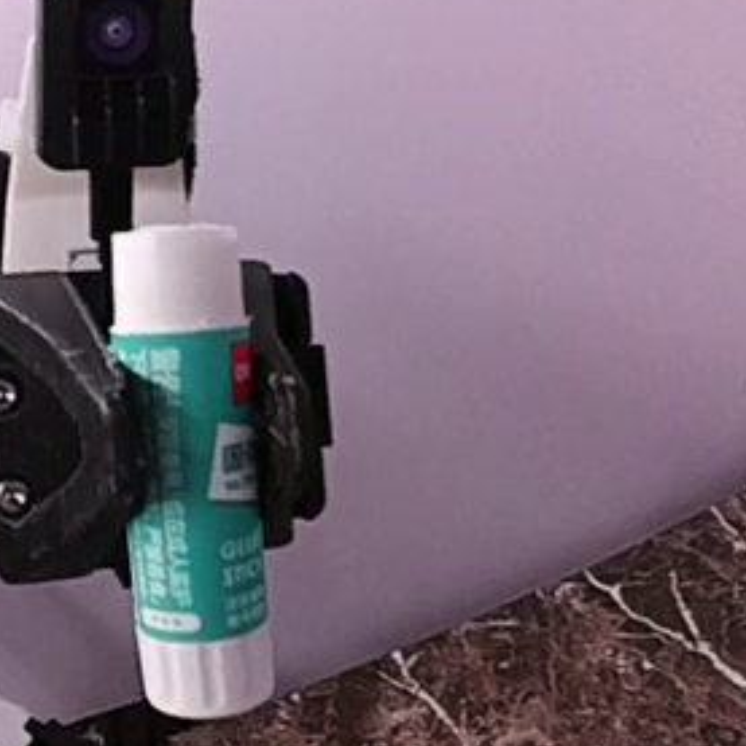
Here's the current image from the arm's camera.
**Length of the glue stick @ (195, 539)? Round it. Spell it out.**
Eight centimetres.

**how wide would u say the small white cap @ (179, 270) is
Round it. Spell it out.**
Two centimetres.

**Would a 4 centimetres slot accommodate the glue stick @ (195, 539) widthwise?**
Yes.

